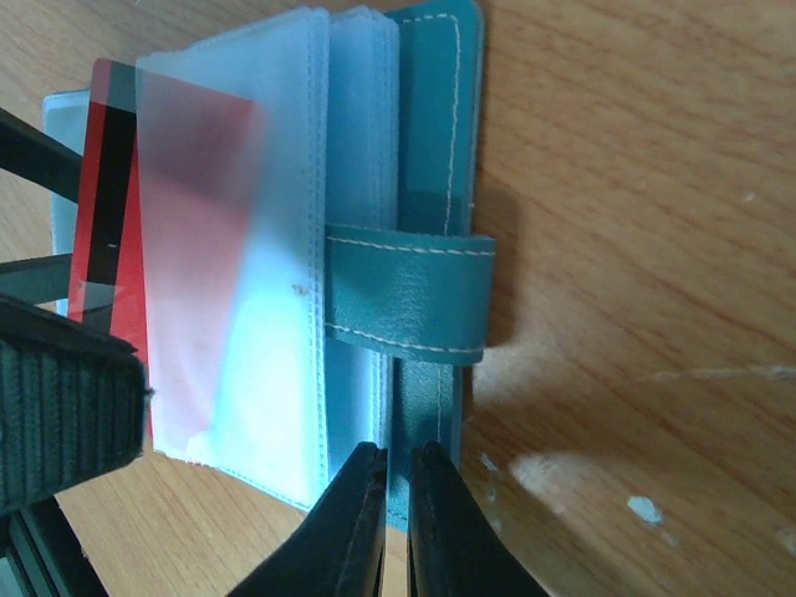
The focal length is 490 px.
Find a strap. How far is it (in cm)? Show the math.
Pixel: (407, 295)
Edge pixels: (326, 289), (488, 301)
Size in the image = √((488 − 326)² + (301 − 289)²) = 162 px
Actual size ≈ 2.9 cm
Depth = focal length × actual size / size in the image = 490 × 2.9 / 162 = 8.8 cm
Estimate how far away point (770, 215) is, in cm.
6.5
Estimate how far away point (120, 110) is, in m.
0.112
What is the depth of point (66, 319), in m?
0.057
